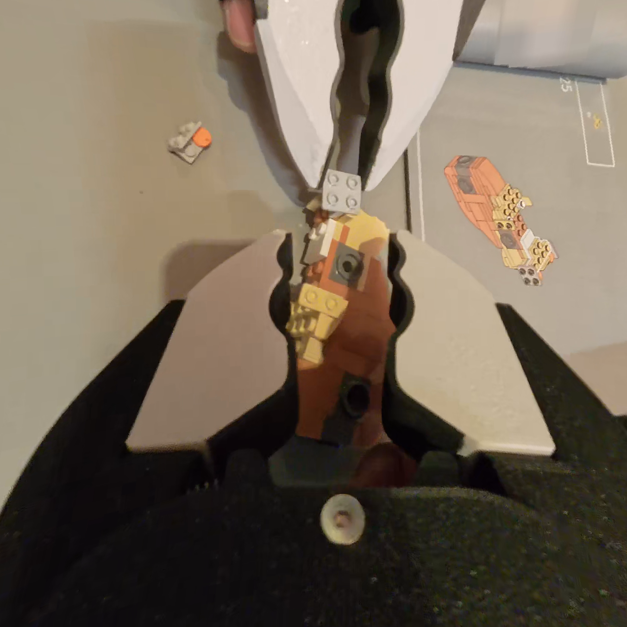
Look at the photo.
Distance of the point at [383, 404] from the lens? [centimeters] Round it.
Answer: 8 cm.
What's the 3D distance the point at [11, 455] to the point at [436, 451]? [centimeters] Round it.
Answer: 16 cm.
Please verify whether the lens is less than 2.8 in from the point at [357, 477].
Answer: No.
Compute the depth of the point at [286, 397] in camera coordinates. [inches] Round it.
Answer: 3 in.
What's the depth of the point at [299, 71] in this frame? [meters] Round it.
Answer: 0.11 m.
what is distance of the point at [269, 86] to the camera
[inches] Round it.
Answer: 5 in.
